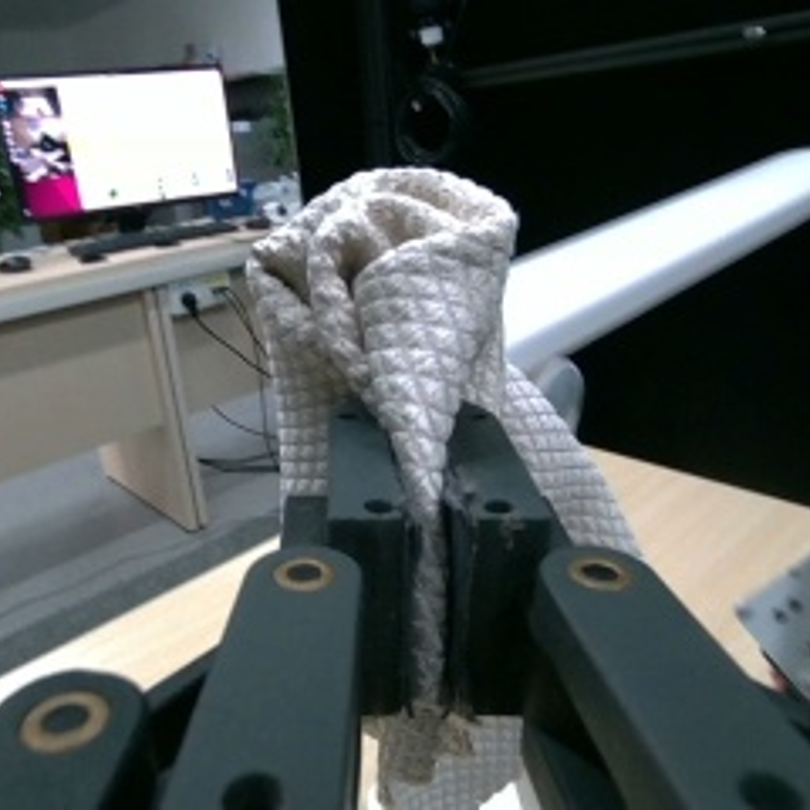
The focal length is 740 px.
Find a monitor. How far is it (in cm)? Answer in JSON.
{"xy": [116, 136], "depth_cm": 193.5}
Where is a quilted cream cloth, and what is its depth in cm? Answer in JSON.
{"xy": [389, 332], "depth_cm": 9.7}
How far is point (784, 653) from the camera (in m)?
0.288
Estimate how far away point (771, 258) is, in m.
1.166
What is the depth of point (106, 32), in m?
6.456
